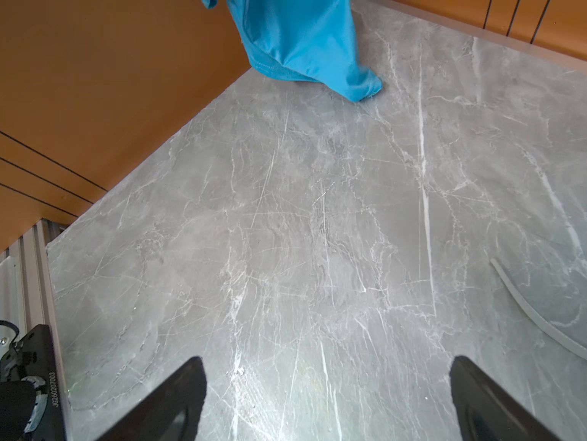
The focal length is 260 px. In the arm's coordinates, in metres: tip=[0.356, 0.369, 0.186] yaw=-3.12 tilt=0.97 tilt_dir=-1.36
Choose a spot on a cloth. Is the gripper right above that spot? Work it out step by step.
Cloth: pixel (298, 35)
Spot straight below the gripper: (372, 365)
Error right in the image ≈ -0.066 m
Error up in the image ≈ 0.405 m
Image right, in the arm's axes = (cos(yaw), sin(yaw)) = (cos(-3.12), sin(-3.12)) = (-1.000, -0.022)
Image up, in the arm's axes = (-sin(yaw), cos(yaw)) = (0.022, -1.000)
Move = error right × image right + error up × image up = -0.066 × (-1.000, -0.022) + 0.405 × (0.022, -1.000) = (0.075, -0.404) m
Goal = tip + move = (0.356, 0.369) + (0.075, -0.404) = (0.431, -0.035) m
Length of the move = √(0.075² + (-0.404)²) = 0.411 m
Lined up (within 0.02 m)? 0.411 ≥ 0.02, so no
